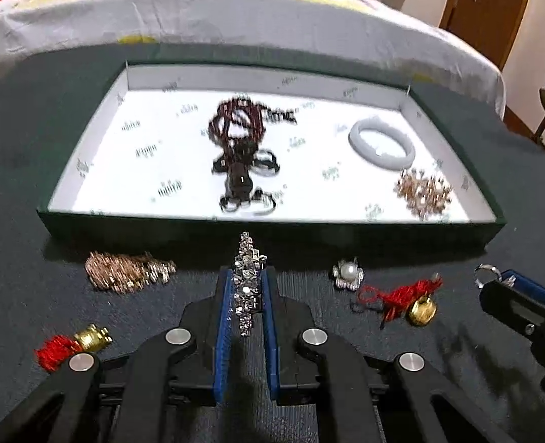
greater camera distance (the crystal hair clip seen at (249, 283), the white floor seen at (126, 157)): The white floor.
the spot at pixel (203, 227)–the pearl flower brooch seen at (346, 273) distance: 8.8 cm.
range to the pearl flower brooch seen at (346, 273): 18.1 cm.
